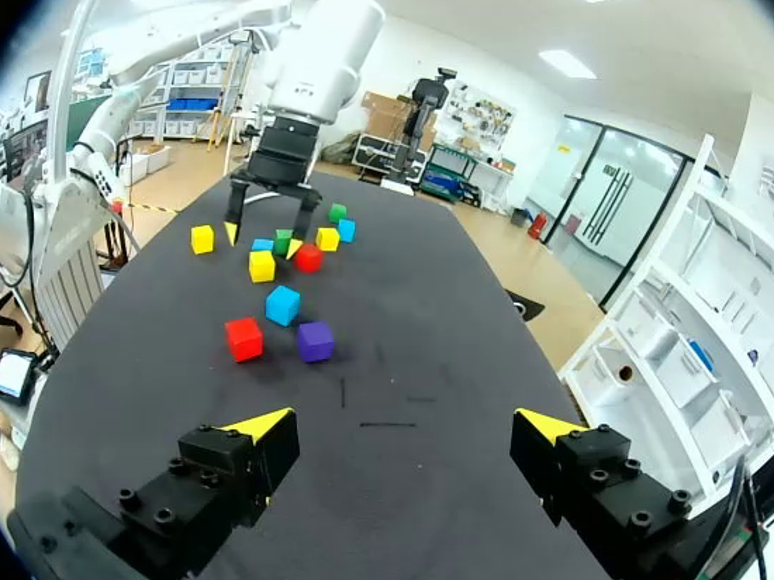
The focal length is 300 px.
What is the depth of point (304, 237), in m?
0.39
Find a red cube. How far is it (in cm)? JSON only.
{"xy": [242, 332], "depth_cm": 25.3}
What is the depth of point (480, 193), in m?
4.26
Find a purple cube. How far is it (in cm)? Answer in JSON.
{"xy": [314, 334], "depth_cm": 29.0}
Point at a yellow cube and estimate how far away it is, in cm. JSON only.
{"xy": [201, 234], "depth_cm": 34.4}
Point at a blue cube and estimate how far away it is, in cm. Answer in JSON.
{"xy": [283, 304], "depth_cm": 30.8}
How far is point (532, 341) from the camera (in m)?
0.48
